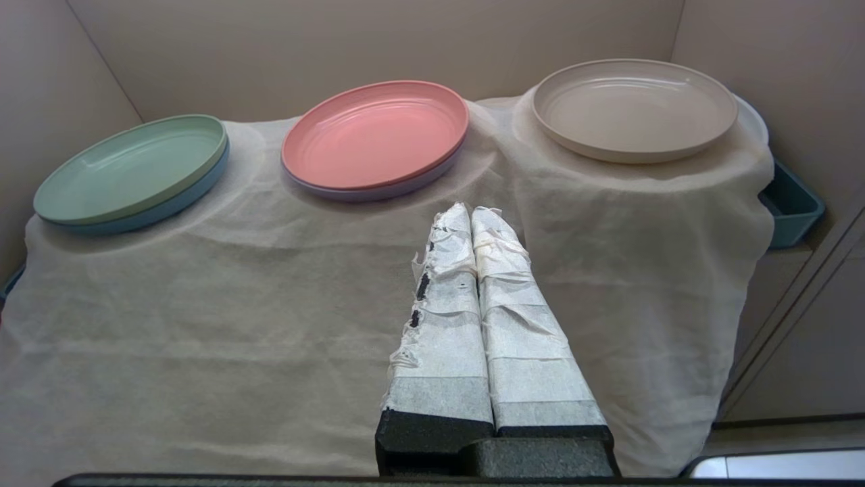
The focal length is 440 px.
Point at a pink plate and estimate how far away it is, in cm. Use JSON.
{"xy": [382, 130], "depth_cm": 49.4}
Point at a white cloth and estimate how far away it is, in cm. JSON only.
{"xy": [199, 330], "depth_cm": 38.4}
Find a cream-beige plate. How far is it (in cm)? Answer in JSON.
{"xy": [629, 110], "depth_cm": 47.9}
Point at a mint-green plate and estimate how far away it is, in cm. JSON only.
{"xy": [127, 173], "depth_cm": 49.5}
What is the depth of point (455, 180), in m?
0.421
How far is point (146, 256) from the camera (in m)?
0.404
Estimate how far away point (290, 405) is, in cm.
35.9
